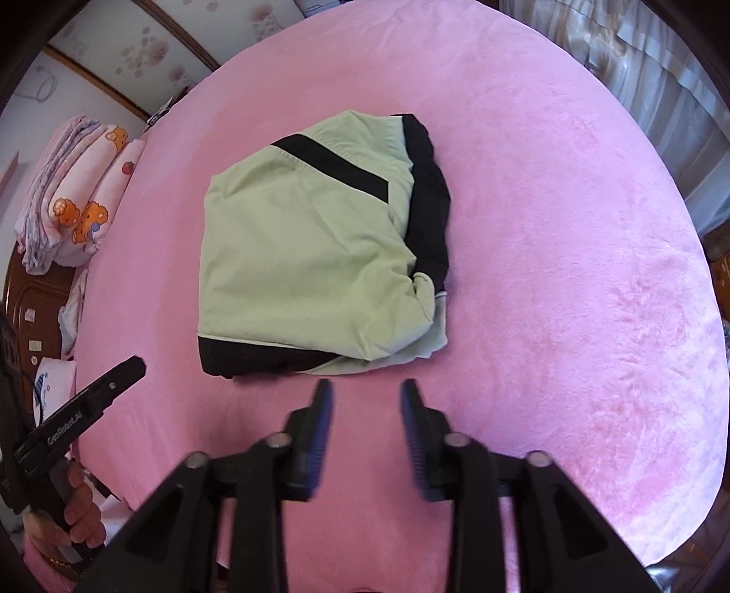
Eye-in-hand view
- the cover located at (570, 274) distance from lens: 7.4 inches.
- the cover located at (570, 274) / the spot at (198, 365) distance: 17.5 inches.
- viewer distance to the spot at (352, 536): 8.1 inches.
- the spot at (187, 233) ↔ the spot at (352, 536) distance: 20.6 inches.
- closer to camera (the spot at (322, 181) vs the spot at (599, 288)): The spot at (599, 288).
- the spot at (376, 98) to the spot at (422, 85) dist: 2.8 inches.
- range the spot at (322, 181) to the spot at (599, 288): 11.1 inches.
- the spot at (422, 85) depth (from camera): 11.8 inches.
